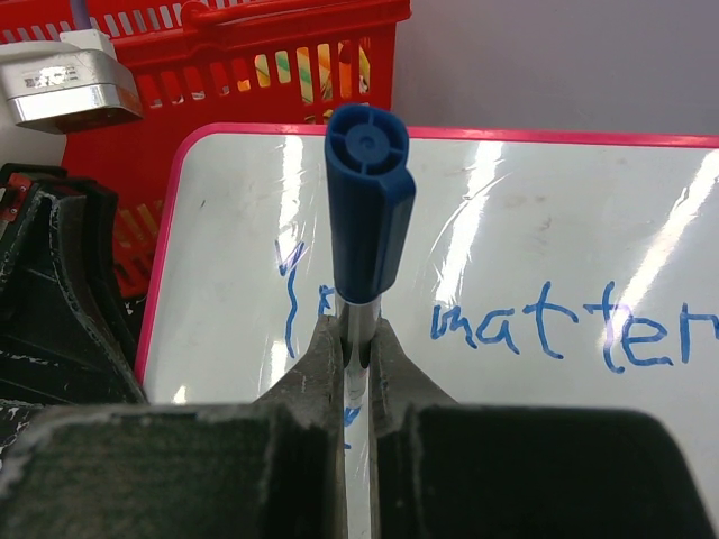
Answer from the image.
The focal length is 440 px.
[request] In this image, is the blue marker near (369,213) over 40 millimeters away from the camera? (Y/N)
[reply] Y
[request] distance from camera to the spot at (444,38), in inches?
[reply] Approximately 20.8 inches
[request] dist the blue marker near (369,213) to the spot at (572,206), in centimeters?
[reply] Approximately 16.8 centimeters
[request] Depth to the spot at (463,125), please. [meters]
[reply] Approximately 0.587 meters
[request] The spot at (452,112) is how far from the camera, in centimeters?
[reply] Approximately 58.2 centimeters
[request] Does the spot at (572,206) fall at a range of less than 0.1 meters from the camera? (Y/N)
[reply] N
